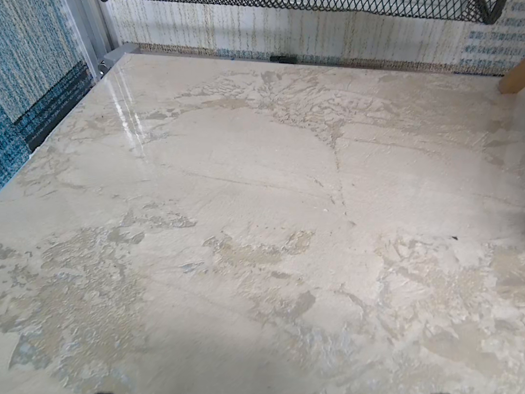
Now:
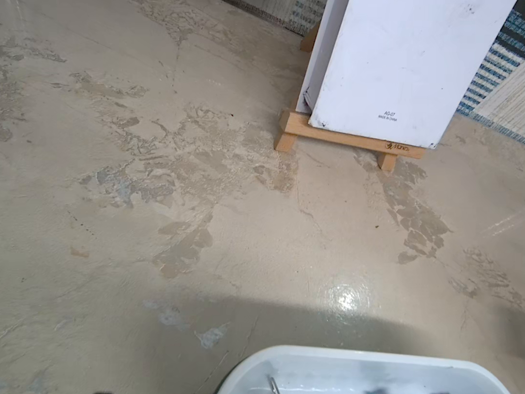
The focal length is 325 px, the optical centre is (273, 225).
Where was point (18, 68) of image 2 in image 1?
[138, 256]
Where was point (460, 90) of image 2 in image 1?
out of view
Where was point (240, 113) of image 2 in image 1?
[466, 228]
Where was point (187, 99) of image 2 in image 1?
[374, 231]
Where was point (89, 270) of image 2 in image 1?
out of view
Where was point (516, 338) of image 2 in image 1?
out of view
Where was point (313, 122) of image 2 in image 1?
out of view
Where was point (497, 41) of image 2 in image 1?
out of view
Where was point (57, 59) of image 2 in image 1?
[186, 224]
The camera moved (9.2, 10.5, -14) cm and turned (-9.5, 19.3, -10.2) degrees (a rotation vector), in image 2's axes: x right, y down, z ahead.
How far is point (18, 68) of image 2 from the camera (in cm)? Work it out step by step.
Same point in image 1: (138, 256)
Lens distortion: small, but non-square pixels can throw off triangulation
Depth by eye ≈ 30.9 cm
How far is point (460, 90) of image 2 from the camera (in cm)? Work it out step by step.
Same point in image 1: out of view, so can't triangulate
Depth by eye ≈ 34.3 cm
